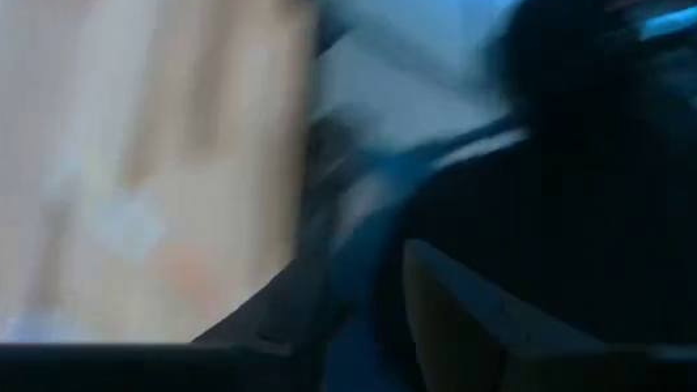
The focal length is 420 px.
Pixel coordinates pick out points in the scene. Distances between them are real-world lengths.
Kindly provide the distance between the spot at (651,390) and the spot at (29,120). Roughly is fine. They're about 254 millimeters apart.
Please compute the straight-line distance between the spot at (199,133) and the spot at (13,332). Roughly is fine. That's roughly 137 millimeters.
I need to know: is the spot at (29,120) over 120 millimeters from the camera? Yep.
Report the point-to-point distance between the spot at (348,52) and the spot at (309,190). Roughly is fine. About 125 millimeters apart.
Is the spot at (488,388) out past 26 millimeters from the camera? Yep.
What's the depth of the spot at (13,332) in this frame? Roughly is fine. I'd say 190 millimeters.
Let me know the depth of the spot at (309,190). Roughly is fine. 305 millimeters or so.
